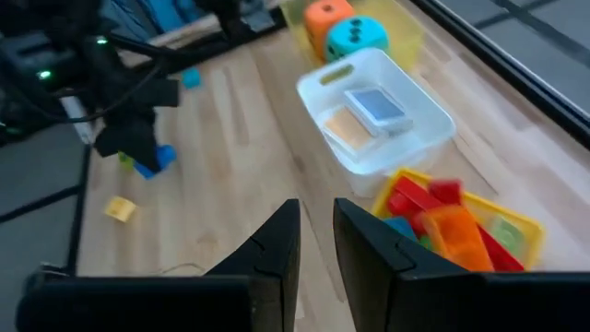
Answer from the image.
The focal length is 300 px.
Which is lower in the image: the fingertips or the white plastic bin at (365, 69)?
the fingertips
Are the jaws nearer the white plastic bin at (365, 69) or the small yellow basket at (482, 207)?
small yellow basket
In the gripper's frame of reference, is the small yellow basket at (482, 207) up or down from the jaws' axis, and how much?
9.9 cm down
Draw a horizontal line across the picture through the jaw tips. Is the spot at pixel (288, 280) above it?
no
